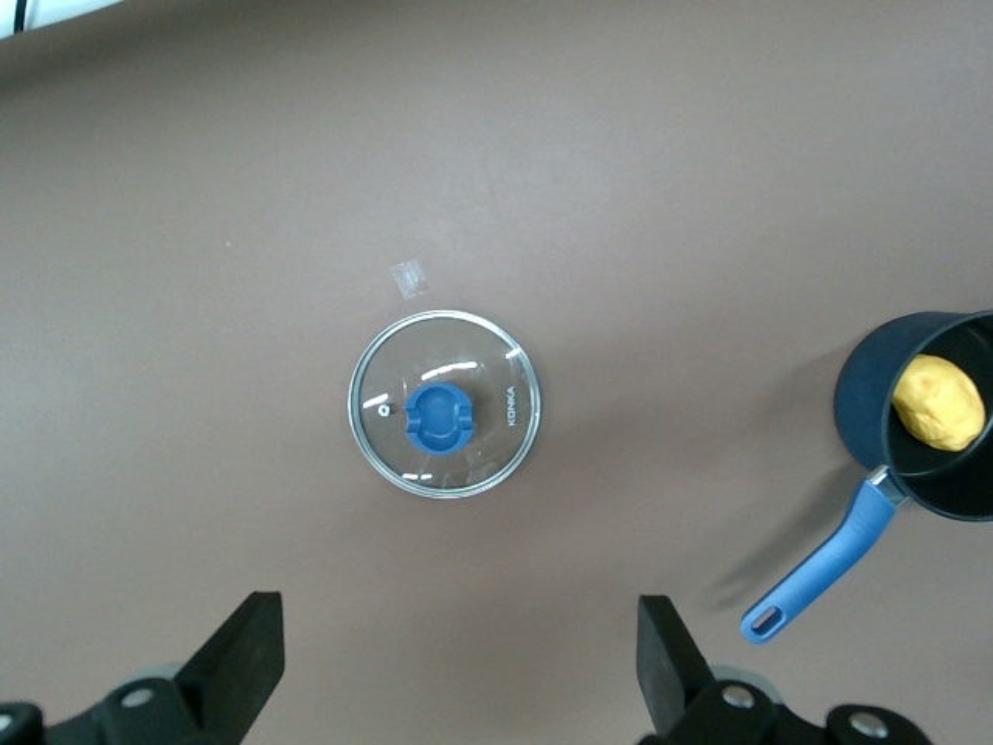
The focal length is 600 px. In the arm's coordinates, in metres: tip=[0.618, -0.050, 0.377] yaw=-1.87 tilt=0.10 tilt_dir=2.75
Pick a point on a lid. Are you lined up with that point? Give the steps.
Lid: pixel (446, 407)
Spot straight below the gripper: (493, 369)
Error right in the image ≈ -0.038 m
Error up in the image ≈ -0.022 m
Image right, in the arm's axes = (cos(yaw), sin(yaw)) = (cos(-1.87), sin(-1.87)) = (-0.295, -0.956)
Image up, in the arm's axes = (-sin(yaw), cos(yaw)) = (0.956, -0.295)
Move = error right × image right + error up × image up = -0.038 × (-0.295, -0.956) + (-0.022) × (0.956, -0.295) = (-0.010, 0.043) m
Goal = tip + move = (0.618, -0.050) + (-0.010, 0.043) = (0.608, -0.007) m
Distance to move = √((-0.010)² + 0.043²) = 0.044 m
Lined up (within 0.02 m)? 0.044 ≥ 0.02, so no
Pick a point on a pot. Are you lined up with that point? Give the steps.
Pot: pixel (869, 413)
Spot straight below the gripper: (493, 369)
Error right in the image ≈ 0.308 m
Error up in the image ≈ -0.031 m
Image right, in the arm's axes = (cos(yaw), sin(yaw)) = (cos(-1.87), sin(-1.87)) = (-0.295, -0.956)
Image up, in the arm's axes = (-sin(yaw), cos(yaw)) = (0.956, -0.295)
Move = error right × image right + error up × image up = 0.308 × (-0.295, -0.956) + (-0.031) × (0.956, -0.295) = (-0.120, -0.285) m
Goal = tip + move = (0.618, -0.050) + (-0.120, -0.285) = (0.498, -0.335) m
Distance to move = √((-0.120)² + (-0.285)²) = 0.309 m
Lined up (within 0.02 m)? 0.309 ≥ 0.02, so no
